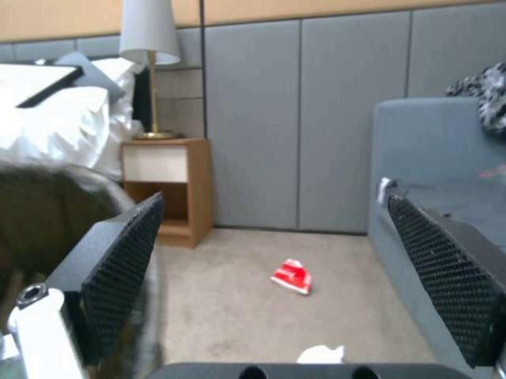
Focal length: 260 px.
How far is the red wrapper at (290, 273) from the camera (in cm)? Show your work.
True span ≈ 14.6 cm
Edge pixels: (278, 268), (311, 283)
Apparent span = √((311 − 278)² + (283 − 268)²) = 36 px
Distance from the camera = focal length × true span / apparent span = 260 × 14.6 / 36 = 105.4 cm
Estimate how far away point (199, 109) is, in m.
1.578
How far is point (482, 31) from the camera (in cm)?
121.3
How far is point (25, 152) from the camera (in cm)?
82.8
